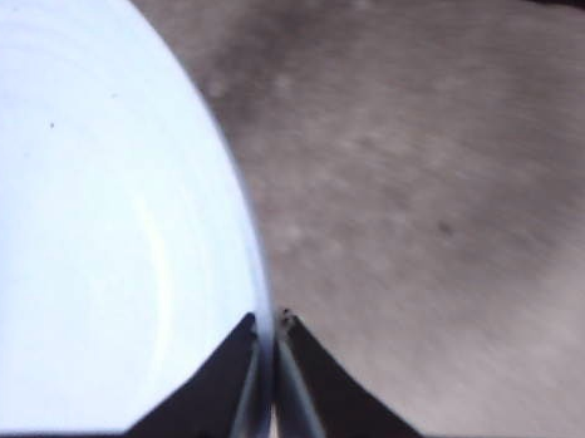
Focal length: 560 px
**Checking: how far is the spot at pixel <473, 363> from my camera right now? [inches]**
10.6 in

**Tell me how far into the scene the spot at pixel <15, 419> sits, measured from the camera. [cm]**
19.2 cm

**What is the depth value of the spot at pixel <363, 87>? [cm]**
29.1 cm

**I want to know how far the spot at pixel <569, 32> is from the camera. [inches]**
10.2 in

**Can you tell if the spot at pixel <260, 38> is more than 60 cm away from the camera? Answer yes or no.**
no

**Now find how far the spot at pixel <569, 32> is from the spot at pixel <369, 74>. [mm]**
91 mm

